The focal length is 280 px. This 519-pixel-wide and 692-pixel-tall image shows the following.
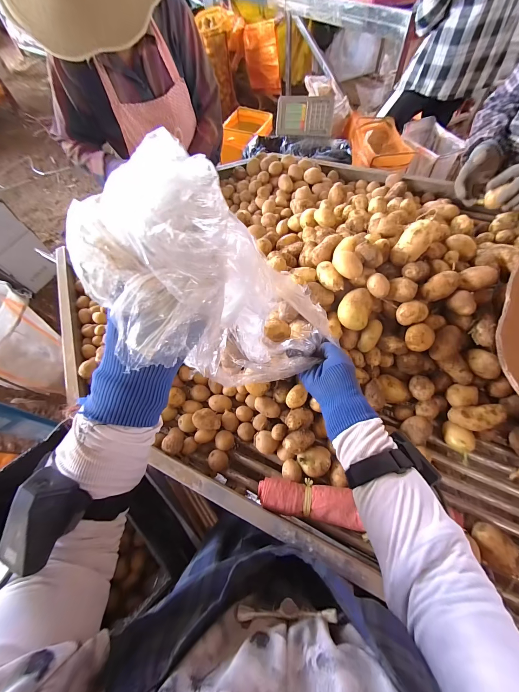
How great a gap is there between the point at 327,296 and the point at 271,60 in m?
2.590

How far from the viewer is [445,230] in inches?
21.86

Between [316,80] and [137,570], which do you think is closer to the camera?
[137,570]

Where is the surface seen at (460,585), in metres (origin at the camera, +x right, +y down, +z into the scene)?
(0.165, 0.196, 0.227)

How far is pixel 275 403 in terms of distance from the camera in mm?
531

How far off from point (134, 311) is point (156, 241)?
0.168 feet

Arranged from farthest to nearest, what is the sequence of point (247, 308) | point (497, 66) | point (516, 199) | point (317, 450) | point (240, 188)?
point (497, 66), point (240, 188), point (516, 199), point (317, 450), point (247, 308)

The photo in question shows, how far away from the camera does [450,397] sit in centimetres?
51.0

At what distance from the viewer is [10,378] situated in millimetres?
1060

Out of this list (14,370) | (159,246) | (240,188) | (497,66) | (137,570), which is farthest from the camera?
(497,66)

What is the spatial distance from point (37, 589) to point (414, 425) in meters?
0.525

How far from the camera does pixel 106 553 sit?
0.254 meters

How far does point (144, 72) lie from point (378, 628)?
1.080 meters

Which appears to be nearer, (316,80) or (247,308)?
(247,308)

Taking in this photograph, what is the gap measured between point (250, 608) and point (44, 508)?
178 millimetres

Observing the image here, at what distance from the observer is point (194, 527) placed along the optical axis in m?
0.828

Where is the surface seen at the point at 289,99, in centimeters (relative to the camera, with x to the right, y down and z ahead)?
(13.4, -110.8, 124.6)

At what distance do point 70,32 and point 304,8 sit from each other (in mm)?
2011

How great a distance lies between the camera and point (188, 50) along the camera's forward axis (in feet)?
2.329

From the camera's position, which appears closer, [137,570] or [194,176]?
[194,176]

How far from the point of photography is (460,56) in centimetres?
113.1

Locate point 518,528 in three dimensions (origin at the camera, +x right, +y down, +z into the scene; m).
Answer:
(0.417, 0.293, 0.446)

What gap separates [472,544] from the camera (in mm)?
408
